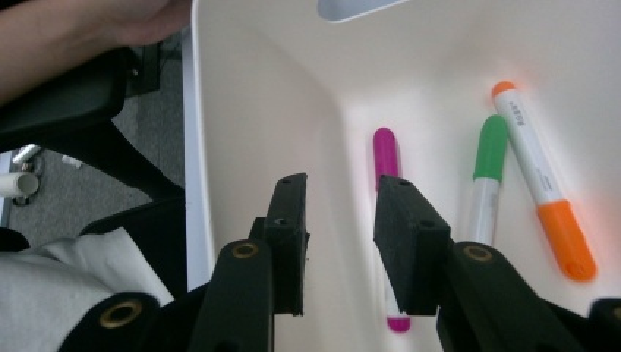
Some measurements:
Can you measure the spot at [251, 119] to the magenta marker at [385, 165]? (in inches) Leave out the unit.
4.3

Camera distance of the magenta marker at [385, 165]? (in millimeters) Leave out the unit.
217

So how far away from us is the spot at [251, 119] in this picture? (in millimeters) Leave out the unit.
144

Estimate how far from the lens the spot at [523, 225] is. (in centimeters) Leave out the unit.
19.8

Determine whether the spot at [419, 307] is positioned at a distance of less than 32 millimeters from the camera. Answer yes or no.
No

